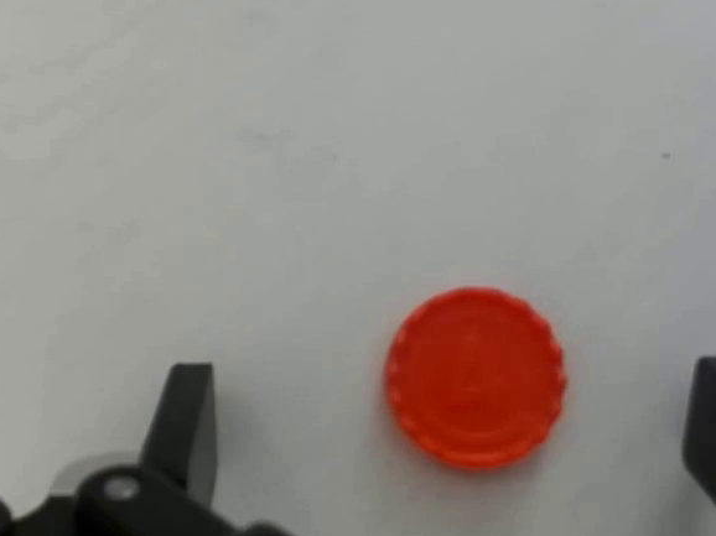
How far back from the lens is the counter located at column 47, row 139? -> It's roughly 16.3 cm from the lens.
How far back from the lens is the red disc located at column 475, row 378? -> It's roughly 16.2 cm from the lens.
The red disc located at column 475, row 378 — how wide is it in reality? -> Around 3.3 cm across.
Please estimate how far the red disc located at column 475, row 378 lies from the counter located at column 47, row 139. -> My estimate is 8.8 cm.
